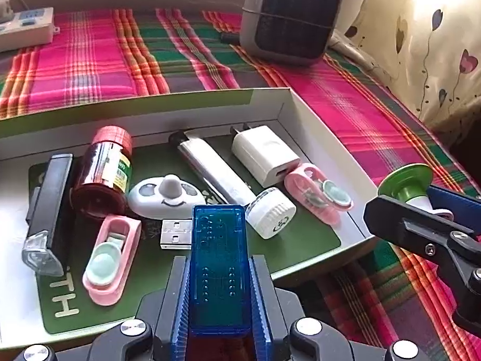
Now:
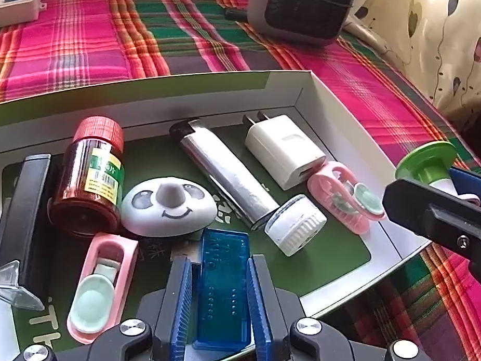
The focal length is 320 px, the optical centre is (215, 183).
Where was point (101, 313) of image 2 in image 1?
[110, 270]
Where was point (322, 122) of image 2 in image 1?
[300, 132]
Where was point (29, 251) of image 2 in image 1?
[55, 224]
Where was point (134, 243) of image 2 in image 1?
[138, 222]
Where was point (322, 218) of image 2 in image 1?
[291, 206]
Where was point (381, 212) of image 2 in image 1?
[347, 204]
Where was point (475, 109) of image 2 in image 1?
[464, 119]
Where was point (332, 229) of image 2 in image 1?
[304, 219]
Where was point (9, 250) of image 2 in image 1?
[38, 225]
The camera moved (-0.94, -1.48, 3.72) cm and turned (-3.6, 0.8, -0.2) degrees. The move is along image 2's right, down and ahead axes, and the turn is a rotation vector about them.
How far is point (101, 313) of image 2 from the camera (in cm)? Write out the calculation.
Match in image 1: (110, 270)
Lens distortion: too large to triangulate
Depth by eye ≈ 10.1 cm
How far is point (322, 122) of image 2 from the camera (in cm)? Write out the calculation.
Match in image 1: (300, 132)
Lens distortion: too large to triangulate
Depth by eye ≈ 21.9 cm
